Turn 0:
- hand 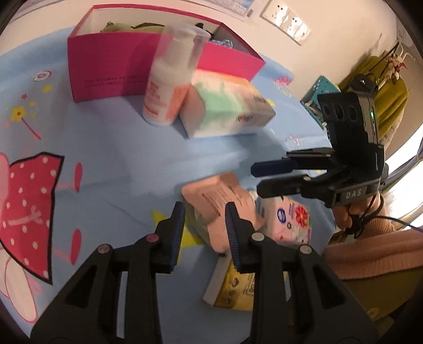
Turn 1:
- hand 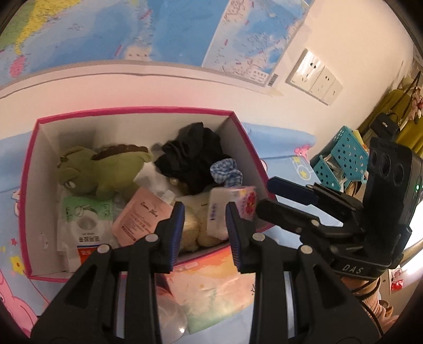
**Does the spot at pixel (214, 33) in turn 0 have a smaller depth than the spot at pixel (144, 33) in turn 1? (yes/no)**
no

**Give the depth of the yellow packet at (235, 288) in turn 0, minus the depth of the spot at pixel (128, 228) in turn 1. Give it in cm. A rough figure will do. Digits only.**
-6

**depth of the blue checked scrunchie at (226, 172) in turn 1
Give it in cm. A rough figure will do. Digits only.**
21

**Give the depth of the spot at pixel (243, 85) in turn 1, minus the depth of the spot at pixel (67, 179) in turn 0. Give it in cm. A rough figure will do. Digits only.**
14

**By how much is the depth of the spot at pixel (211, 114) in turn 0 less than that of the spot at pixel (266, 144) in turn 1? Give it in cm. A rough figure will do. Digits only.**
21

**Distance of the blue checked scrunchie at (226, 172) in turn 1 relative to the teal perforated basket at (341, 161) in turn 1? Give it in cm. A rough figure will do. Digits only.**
76

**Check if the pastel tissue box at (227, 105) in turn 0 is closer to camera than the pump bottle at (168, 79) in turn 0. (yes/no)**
no

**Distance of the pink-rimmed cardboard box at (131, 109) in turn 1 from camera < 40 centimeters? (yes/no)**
yes

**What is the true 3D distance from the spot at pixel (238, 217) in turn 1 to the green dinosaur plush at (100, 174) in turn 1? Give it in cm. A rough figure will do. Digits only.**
16

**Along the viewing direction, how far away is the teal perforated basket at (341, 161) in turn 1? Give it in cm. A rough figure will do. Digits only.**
60

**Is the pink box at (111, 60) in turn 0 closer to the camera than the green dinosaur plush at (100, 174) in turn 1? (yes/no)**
yes

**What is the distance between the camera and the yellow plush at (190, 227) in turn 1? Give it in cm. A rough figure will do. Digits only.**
17

